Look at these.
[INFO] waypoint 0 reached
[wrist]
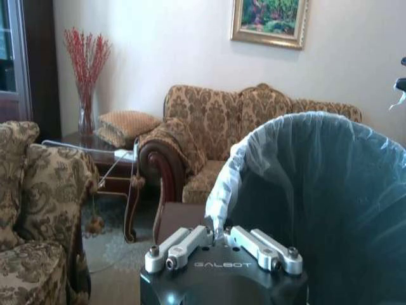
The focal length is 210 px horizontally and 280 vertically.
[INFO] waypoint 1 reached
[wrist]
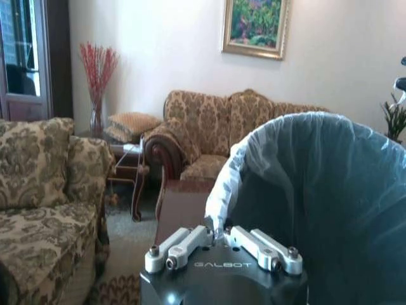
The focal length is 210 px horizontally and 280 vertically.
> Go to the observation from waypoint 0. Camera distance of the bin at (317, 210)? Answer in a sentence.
Relative to the camera, the bin at (317, 210) sits at a depth of 0.266 m.
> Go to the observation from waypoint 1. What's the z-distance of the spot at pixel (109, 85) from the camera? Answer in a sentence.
The camera's distance to the spot at pixel (109, 85) comes out to 2.562 m.
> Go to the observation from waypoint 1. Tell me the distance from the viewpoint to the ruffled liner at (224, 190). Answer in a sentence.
The distance from the camera to the ruffled liner at (224, 190) is 0.206 m.
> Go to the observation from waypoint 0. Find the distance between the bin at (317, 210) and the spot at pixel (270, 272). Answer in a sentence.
The actual distance between the bin at (317, 210) and the spot at pixel (270, 272) is close to 0.155 m.
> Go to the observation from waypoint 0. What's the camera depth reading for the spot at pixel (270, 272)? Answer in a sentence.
The spot at pixel (270, 272) lies at roughly 0.146 m from the camera.
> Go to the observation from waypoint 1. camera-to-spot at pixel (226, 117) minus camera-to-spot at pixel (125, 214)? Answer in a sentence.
Subtracting the depth of the spot at pixel (125, 214) from that of the spot at pixel (226, 117) gives 0.449 m.
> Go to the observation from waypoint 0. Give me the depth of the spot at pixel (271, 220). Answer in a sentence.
The camera's distance to the spot at pixel (271, 220) comes out to 0.271 m.
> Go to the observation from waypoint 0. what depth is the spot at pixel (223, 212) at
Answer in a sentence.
The depth of the spot at pixel (223, 212) is 0.200 m.
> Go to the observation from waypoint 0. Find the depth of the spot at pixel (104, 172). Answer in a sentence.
In camera coordinates, the spot at pixel (104, 172) has a depth of 1.521 m.
